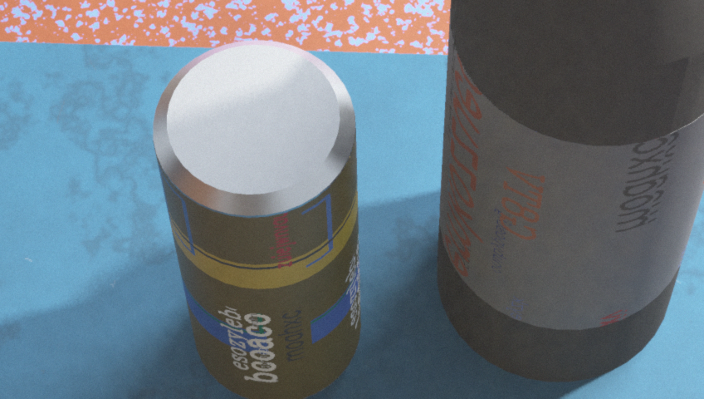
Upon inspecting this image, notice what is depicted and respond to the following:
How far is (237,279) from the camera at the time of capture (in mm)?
534

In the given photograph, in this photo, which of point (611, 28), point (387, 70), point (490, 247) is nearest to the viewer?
point (611, 28)

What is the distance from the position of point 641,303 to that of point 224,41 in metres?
0.18

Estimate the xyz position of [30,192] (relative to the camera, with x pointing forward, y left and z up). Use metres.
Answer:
(0.652, 0.107, 0.002)

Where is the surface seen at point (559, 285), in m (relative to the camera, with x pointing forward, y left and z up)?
(0.556, -0.059, -0.024)

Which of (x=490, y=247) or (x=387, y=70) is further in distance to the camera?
(x=387, y=70)

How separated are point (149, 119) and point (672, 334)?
18.9cm

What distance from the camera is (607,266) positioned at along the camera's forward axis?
0.55 m

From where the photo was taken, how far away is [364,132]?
0.66 m

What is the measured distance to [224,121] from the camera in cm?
50.8

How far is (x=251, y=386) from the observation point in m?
0.60

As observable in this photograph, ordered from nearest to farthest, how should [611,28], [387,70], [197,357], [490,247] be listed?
[611,28] → [490,247] → [197,357] → [387,70]

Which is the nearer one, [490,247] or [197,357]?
[490,247]

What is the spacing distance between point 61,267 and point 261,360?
0.09m

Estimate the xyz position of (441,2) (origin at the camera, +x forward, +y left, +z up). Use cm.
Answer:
(68.5, -3.1, 6.9)

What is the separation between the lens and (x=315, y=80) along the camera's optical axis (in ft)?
1.69

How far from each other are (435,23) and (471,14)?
21.0 cm

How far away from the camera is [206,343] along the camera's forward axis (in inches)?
23.31

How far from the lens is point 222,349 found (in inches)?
23.00

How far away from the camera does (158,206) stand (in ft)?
2.13

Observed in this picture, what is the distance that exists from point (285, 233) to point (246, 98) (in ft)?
0.12

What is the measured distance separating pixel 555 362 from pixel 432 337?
43mm
